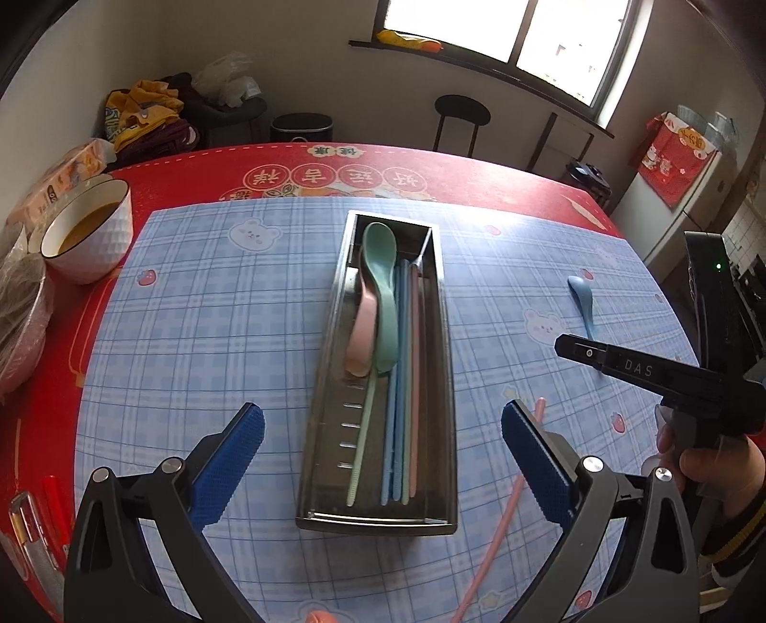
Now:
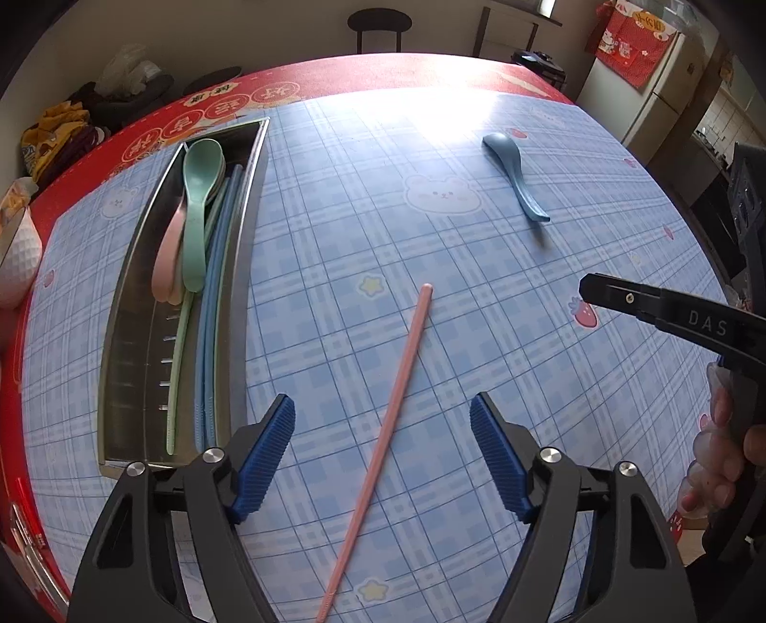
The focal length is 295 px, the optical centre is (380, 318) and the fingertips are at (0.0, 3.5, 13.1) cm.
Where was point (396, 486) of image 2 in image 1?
[516, 525]
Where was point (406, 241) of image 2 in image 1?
[528, 364]
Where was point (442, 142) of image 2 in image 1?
[542, 279]
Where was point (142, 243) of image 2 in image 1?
[340, 312]
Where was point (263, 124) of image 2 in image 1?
[431, 231]
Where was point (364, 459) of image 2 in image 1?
[501, 508]
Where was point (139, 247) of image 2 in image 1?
[338, 315]
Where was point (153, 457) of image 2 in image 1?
[324, 507]
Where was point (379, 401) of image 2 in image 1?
[512, 471]
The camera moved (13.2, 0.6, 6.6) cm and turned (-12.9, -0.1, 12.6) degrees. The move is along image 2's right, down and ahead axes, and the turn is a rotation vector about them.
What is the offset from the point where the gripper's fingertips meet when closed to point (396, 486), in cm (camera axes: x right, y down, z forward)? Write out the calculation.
In image 1: (516, 525)
Lens distortion: too large to triangulate
Estimated depth ≈ 14.1 cm
Right of the camera ≈ 0.8 cm
Down from the camera ≈ 9.0 cm
Offset = (right, down, depth) − fingertips = (0.8, 9.0, 14.1) − (0.0, 3.5, 13.1) = (0.8, 5.5, 1.0) cm
Would closing now pinch that exact spot? no
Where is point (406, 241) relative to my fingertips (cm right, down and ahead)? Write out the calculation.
In image 1: (528, 364)
Lens distortion: too large to triangulate
Estimated depth ≈ 20.4 cm
Right of the camera = (x − centre x) × depth ÷ focal length = (406 − 380) × 20.4 ÷ 295 = 1.8 cm
Down from the camera = (y − centre y) × depth ÷ focal length = (241 − 318) × 20.4 ÷ 295 = -5.3 cm
Offset = (right, down, depth) − fingertips = (1.8, -5.3, 20.4) − (0.0, 3.5, 13.1) = (1.8, -8.8, 7.3) cm
Would closing now pinch that exact spot? no
